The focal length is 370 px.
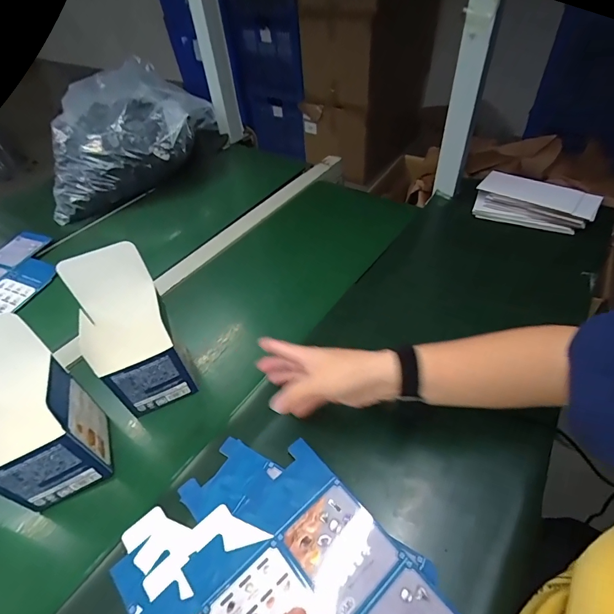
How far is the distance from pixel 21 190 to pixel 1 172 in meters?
0.129

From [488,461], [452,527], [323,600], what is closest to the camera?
[323,600]

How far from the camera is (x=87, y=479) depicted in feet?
1.284

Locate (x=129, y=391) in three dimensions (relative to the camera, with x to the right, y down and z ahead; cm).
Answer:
(-20.1, 9.6, 42.5)

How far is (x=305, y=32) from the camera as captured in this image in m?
1.566

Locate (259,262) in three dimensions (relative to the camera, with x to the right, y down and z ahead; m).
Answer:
(-0.146, -0.136, 1.146)

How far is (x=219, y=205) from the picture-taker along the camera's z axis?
3.332 feet

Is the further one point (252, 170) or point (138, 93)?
point (252, 170)

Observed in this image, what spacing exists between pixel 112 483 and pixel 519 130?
2.273 meters

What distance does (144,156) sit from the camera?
0.729m

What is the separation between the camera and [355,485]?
37.9cm

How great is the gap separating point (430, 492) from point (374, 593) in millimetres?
105

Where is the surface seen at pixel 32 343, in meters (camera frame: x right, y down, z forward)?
(-0.265, 0.035, 0.360)

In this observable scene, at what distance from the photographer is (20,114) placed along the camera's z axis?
2.042 m

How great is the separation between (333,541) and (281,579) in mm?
55

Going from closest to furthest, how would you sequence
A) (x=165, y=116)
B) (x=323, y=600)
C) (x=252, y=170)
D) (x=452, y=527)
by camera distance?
(x=323, y=600)
(x=452, y=527)
(x=165, y=116)
(x=252, y=170)

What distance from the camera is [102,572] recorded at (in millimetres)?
339

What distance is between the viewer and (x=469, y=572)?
32.8 cm

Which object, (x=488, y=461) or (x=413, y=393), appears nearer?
(x=413, y=393)

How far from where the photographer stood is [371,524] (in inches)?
13.78

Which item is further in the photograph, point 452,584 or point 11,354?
point 11,354

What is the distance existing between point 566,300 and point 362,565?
0.644m

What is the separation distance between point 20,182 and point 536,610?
2857 mm
